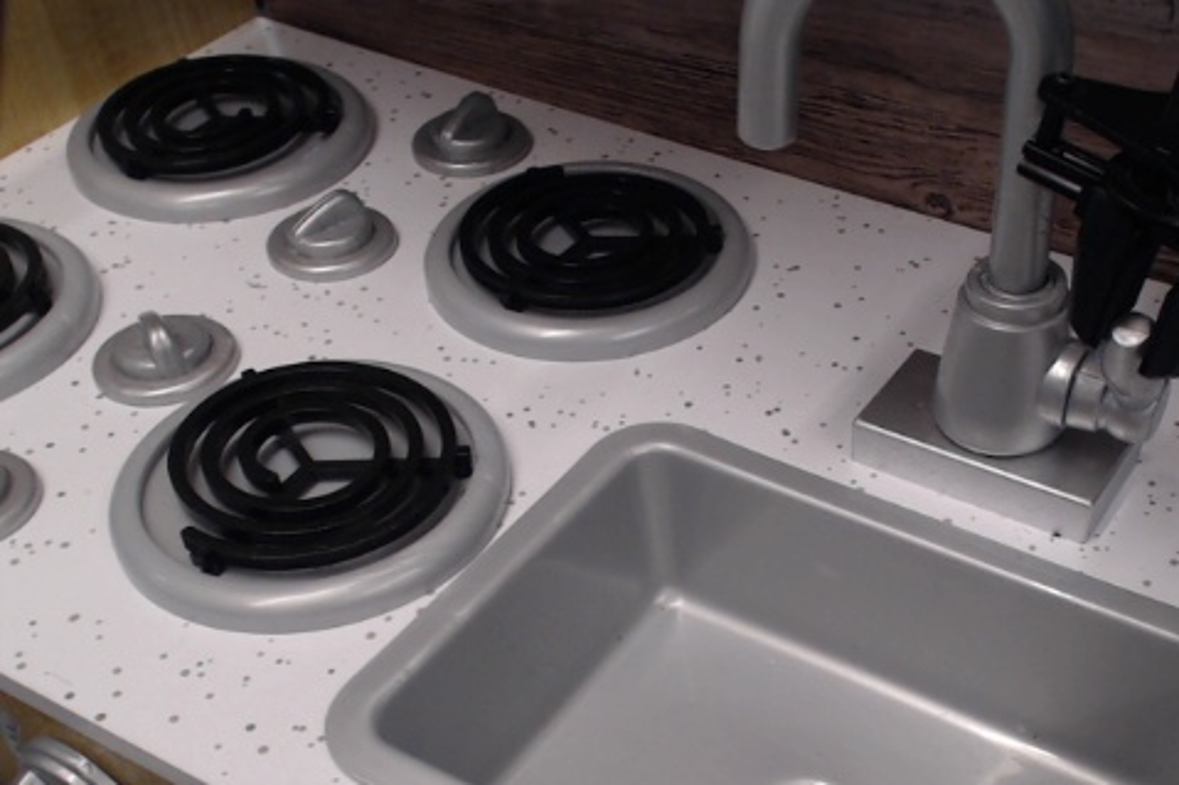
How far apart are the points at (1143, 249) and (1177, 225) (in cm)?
2.3
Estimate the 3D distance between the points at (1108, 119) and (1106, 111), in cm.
0.3
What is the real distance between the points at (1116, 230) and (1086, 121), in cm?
3.0
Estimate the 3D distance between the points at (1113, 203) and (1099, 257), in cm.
1.8
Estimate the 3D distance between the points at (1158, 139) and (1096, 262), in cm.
4.1
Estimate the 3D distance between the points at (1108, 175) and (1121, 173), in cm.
0.3
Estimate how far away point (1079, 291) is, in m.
0.433
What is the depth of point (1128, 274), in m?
0.431
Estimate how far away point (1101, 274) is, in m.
0.423
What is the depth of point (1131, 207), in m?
0.408
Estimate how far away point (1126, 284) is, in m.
0.435
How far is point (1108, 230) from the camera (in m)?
0.412
